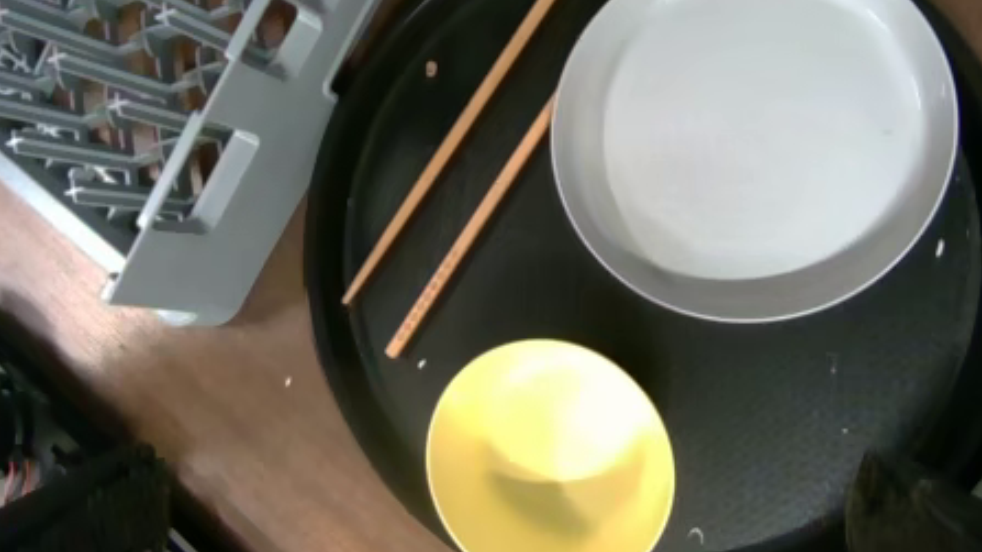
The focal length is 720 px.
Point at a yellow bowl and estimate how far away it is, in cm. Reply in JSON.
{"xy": [550, 465], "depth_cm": 38.0}
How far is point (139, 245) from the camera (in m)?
0.355
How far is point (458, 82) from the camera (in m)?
0.412
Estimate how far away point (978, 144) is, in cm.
32.2
